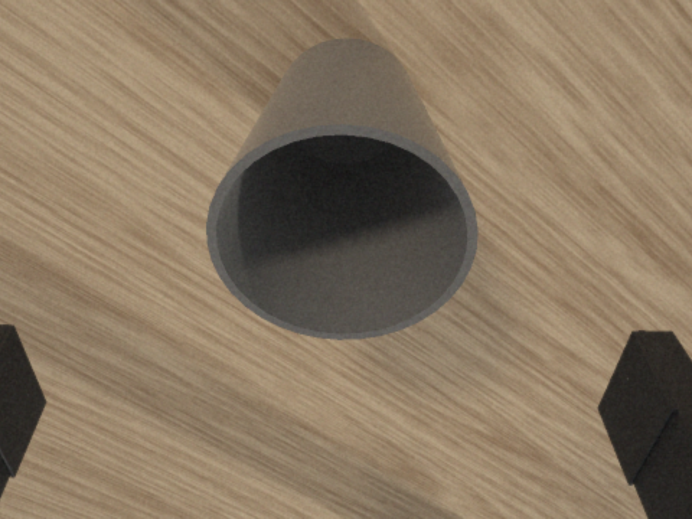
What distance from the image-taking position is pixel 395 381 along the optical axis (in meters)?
0.37

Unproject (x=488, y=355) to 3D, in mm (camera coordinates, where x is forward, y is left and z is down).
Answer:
(354, -78, 53)

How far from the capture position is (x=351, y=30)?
0.24 m

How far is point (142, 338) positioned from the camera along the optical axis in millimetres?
351

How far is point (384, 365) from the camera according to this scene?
1.183 ft

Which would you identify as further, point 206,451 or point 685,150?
point 206,451

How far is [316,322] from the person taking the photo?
0.702 feet

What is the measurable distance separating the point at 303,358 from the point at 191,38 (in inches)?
7.32

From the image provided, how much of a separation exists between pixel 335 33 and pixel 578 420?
274mm

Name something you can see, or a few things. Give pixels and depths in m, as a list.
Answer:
- cup (343, 202): 0.256 m

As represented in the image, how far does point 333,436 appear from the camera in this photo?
1.327 ft

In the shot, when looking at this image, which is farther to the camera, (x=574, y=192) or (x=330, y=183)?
(x=574, y=192)

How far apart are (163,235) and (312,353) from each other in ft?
0.35

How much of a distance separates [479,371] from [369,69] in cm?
20.8

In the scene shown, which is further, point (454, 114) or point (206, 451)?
point (206, 451)

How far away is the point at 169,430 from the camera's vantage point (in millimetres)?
405

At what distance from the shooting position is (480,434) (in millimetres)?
399

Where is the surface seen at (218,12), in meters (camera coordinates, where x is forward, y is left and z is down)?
(0.237, 0.048, -0.093)
